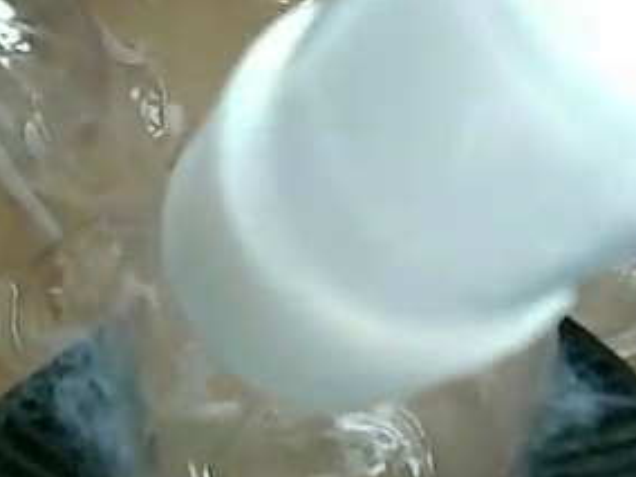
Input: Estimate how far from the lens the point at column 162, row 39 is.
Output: 218 mm
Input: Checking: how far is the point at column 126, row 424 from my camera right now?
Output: 109 mm
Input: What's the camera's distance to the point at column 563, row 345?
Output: 115 mm
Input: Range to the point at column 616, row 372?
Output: 111 mm
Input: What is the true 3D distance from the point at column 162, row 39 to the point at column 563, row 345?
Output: 131 mm
